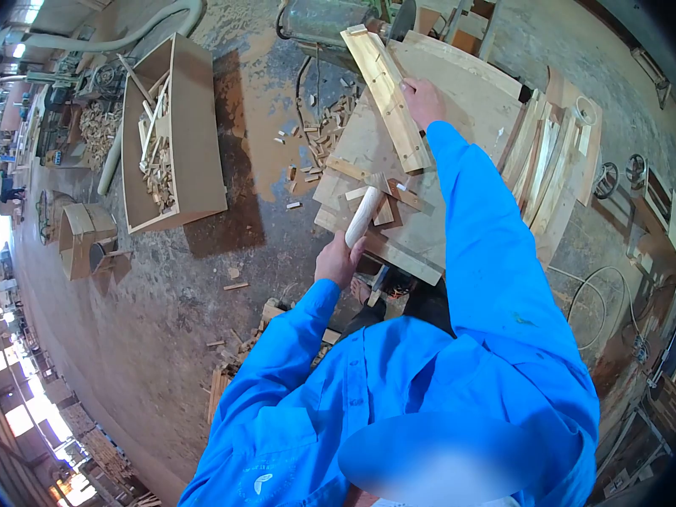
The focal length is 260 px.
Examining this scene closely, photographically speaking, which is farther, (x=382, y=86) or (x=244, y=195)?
(x=244, y=195)

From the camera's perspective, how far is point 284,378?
38.2cm

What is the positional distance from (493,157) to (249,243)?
56.82 inches

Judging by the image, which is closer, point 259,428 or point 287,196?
point 259,428

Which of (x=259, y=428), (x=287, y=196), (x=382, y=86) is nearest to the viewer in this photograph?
(x=259, y=428)

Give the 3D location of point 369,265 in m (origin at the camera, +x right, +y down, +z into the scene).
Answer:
(0.113, 0.043, 0.923)

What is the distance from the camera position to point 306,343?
44.4 cm

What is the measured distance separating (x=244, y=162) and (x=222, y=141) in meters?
0.27

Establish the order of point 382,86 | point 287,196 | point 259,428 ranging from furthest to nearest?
point 287,196
point 382,86
point 259,428

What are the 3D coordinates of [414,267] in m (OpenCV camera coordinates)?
(0.183, 0.033, 0.603)

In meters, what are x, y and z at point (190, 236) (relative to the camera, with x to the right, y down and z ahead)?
(-1.085, -0.131, 1.700)

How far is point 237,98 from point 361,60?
1.36 metres

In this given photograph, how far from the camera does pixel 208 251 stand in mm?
1678

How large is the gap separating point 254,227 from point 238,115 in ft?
2.55

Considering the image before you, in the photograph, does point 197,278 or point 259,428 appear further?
point 197,278

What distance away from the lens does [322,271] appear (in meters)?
0.56

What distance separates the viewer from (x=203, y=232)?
1657 millimetres

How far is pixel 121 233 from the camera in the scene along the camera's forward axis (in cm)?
192.4

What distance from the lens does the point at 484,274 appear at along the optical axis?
0.27 meters

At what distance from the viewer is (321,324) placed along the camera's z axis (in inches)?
19.33

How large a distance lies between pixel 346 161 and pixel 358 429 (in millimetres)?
525

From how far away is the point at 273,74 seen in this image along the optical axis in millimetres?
1398

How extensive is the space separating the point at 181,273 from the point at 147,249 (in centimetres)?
47.9
